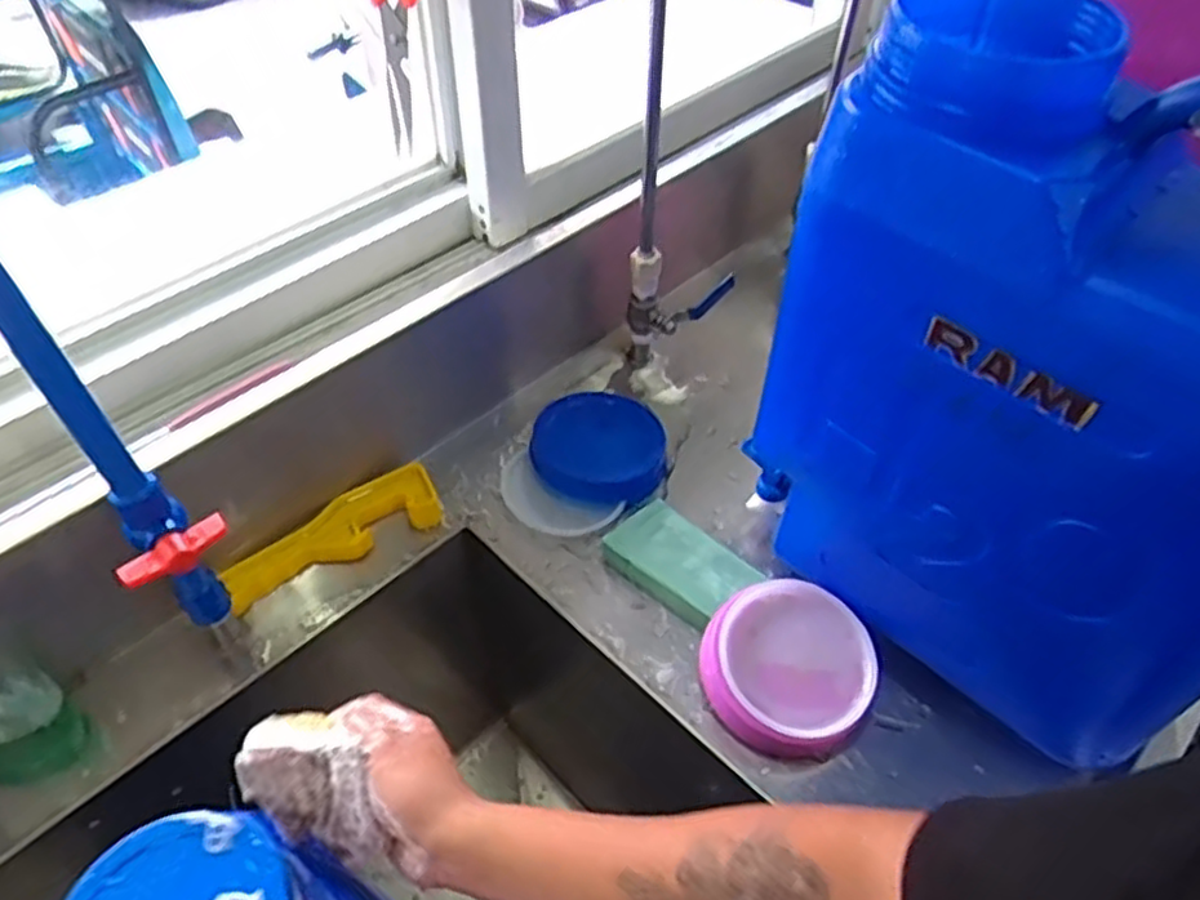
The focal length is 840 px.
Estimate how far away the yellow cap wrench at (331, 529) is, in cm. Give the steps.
Edges: (224, 586), (436, 490)
Physical span across the line of sight ≈ 19.4 cm
Apparent span = √((436 − 224)² + (586 − 490)²) = 233 px
Distance = focal length × physical span ÷ apparent span = 840 × 19.4 ÷ 233 = 69.9 cm
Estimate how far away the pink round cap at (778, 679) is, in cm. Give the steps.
Edges: (698, 668), (879, 668)
Physical span across the line of sight ≈ 13.3 cm
Apparent span = 879 − 698 = 181 px
Distance = focal length × physical span ÷ apparent span = 840 × 13.3 ÷ 181 = 61.7 cm
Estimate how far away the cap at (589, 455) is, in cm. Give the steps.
Edges: (528, 448), (666, 448)
Physical span across the line of sight ≈ 12.5 cm
Apparent span = 666 − 528 = 138 px
Distance = focal length × physical span ÷ apparent span = 840 × 12.5 ÷ 138 = 76.1 cm
